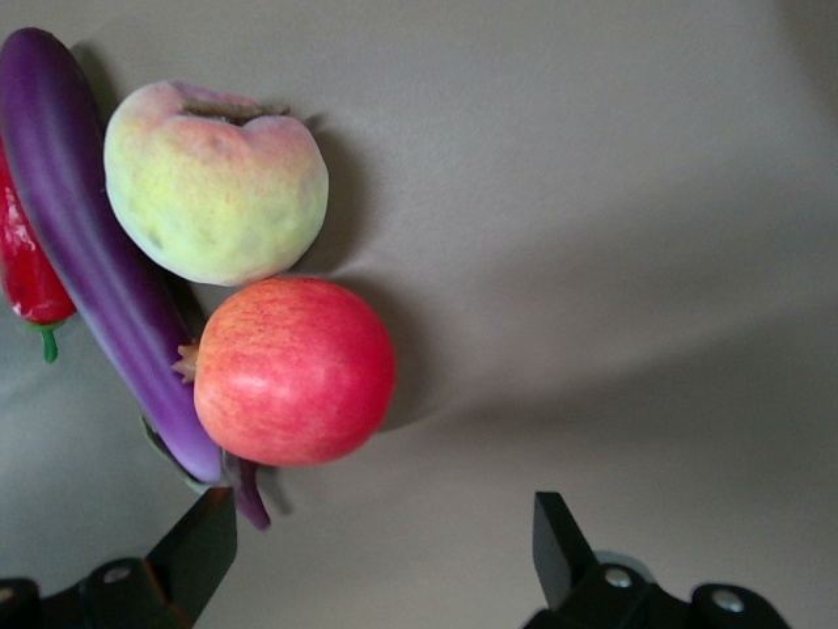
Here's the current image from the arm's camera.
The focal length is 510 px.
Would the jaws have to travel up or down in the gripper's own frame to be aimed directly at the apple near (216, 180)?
Go up.

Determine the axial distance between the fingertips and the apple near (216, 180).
1.5cm from the fingertips.

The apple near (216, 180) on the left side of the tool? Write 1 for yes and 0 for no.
1

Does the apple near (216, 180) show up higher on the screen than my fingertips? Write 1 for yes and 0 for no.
1.

